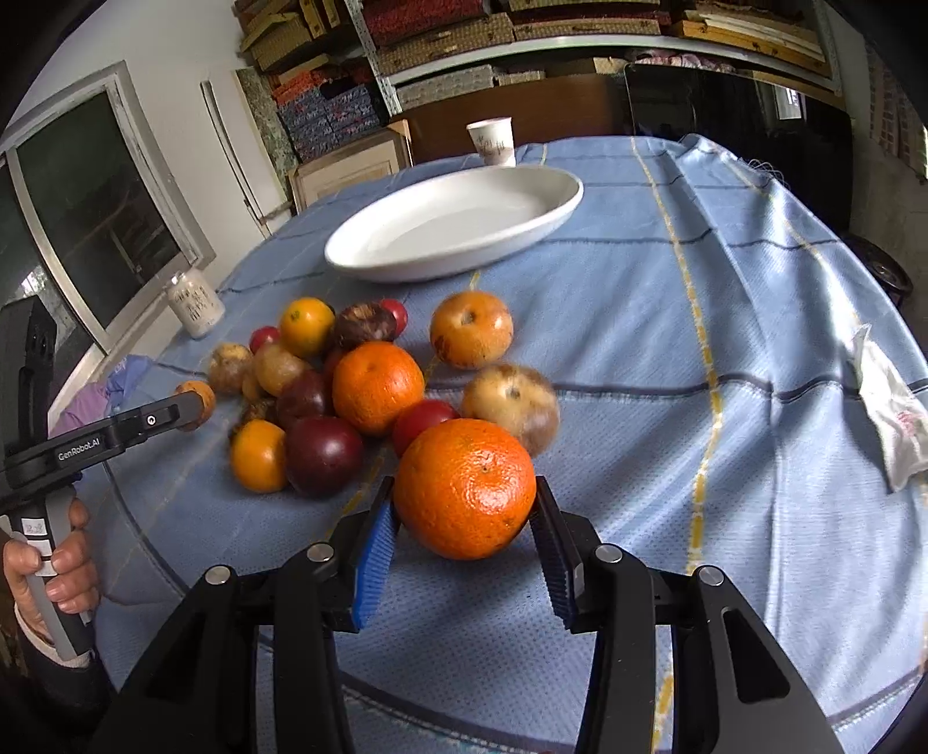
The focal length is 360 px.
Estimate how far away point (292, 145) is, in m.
1.329
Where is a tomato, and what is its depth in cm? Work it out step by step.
Position in the image: (430, 412)
Opposite edges: (392, 440), (448, 403)
Size in the image = √((448 − 392)² + (440 − 403)²) = 67 px
Physical size ≈ 2.9 cm
Distance from the camera = focal length × physical size / size in the image = 360 × 2.9 / 67 = 15.6 cm
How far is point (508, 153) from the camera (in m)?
0.475
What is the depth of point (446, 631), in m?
0.107
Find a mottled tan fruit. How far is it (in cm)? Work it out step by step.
Position in the image: (514, 396)
Opposite edges: (474, 378), (558, 427)
Size in the image = √((558 − 474)² + (427 − 378)²) = 97 px
Physical size ≈ 4.0 cm
Distance from the camera = focal length × physical size / size in the image = 360 × 4.0 / 97 = 14.8 cm
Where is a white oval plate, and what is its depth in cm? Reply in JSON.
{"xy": [462, 221], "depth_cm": 34.6}
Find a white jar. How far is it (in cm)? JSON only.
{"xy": [195, 302], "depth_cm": 35.5}
